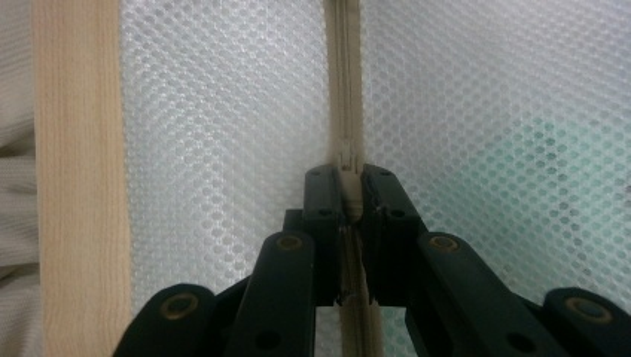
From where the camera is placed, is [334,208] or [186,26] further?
[186,26]

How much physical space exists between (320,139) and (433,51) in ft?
0.194

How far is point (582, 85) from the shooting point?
4.56 inches

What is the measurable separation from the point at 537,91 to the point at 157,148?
14.1 centimetres

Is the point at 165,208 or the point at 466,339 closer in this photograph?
the point at 466,339

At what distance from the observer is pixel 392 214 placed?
75 millimetres

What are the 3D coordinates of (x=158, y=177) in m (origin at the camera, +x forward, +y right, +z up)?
(0.119, -0.058, 0.000)

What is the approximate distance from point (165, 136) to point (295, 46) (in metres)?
0.057

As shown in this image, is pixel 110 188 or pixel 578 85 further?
pixel 110 188

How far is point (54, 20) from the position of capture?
0.137 meters

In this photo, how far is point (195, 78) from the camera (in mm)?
116

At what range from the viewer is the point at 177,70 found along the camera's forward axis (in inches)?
4.54

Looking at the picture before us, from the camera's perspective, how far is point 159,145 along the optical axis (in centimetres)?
11.7

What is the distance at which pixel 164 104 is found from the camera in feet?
0.377

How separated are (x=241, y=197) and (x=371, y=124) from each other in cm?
5.3

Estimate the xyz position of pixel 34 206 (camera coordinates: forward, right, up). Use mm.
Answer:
(203, -177, -18)

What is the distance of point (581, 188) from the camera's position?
0.375 feet

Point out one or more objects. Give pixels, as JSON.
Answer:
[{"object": "beige fabric band", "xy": [346, 88]}]
